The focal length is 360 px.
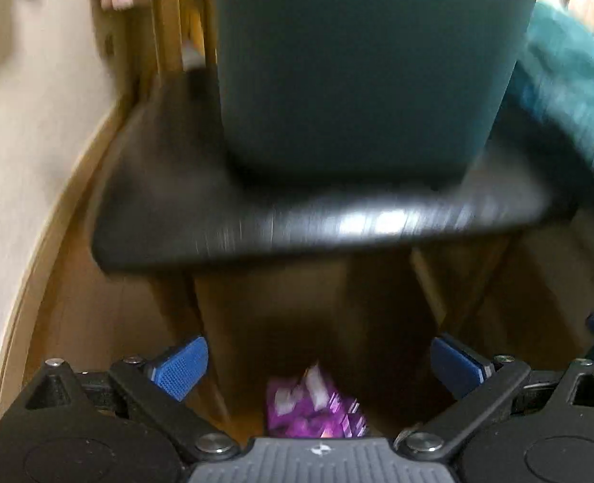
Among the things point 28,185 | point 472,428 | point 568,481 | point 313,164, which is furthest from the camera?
point 28,185

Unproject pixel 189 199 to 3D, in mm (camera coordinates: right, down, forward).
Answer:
(-65, -25, 208)

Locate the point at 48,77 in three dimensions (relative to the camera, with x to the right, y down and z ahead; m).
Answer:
(-0.638, -0.415, 0.667)

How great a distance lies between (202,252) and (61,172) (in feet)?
2.935

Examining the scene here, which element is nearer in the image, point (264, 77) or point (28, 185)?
point (264, 77)

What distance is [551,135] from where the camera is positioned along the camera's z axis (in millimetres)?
296

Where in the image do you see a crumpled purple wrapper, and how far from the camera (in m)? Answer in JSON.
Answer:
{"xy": [309, 409], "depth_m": 0.457}

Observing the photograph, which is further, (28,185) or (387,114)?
(28,185)

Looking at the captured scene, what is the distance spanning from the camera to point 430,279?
75.5cm

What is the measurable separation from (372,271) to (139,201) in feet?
2.051

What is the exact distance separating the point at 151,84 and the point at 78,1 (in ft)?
2.015

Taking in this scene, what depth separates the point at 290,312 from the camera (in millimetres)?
675

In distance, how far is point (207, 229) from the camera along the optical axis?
0.192 m

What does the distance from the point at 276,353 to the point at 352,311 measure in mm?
176

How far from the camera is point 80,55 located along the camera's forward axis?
2.712 ft

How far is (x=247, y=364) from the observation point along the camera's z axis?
0.593m

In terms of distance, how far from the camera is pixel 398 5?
0.484ft

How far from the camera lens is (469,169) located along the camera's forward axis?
24.2 centimetres

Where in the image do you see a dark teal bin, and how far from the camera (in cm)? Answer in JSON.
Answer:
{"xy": [362, 53], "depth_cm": 16.7}
